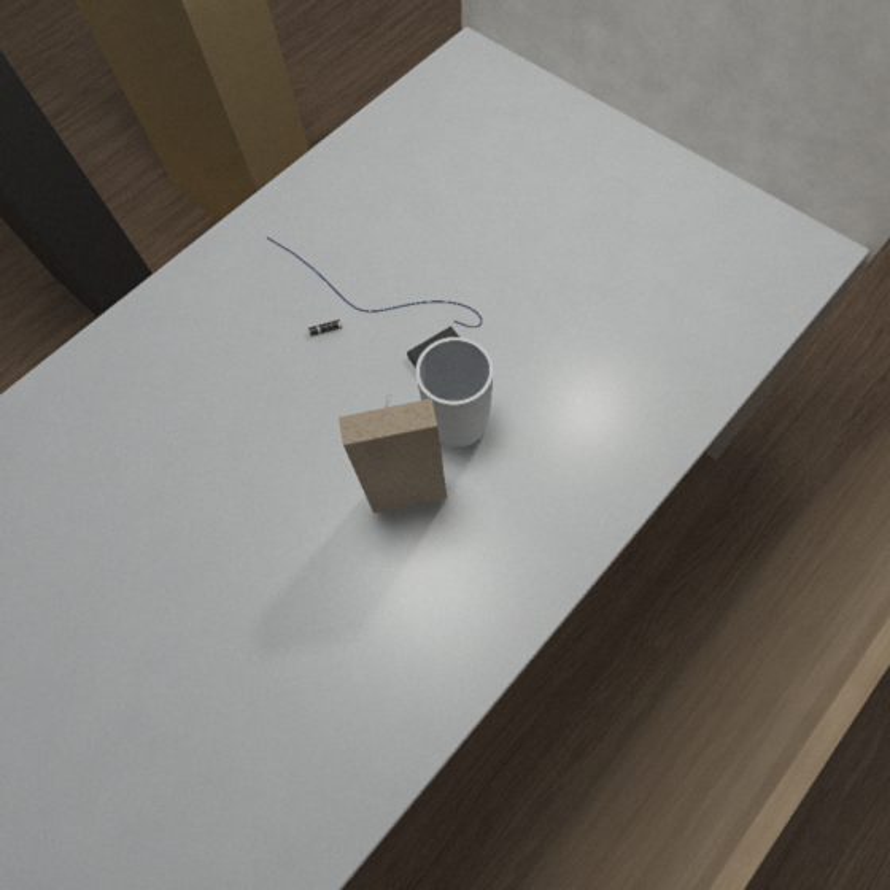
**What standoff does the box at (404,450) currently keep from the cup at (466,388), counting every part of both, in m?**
~0.038 meters

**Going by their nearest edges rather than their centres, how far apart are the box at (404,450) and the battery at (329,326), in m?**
~0.265 meters

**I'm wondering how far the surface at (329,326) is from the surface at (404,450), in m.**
~0.354 meters

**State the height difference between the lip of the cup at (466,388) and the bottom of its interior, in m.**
~0.138 meters

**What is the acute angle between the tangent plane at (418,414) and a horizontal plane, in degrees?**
~0°

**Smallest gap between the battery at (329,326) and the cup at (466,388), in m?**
~0.191 meters

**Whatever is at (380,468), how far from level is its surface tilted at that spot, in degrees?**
~90°

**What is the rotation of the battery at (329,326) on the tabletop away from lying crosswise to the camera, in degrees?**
~16°

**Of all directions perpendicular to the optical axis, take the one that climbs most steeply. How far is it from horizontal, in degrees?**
~24°

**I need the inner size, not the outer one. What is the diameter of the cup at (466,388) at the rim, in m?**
~0.087 meters

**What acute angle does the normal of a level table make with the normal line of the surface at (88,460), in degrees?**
~0°

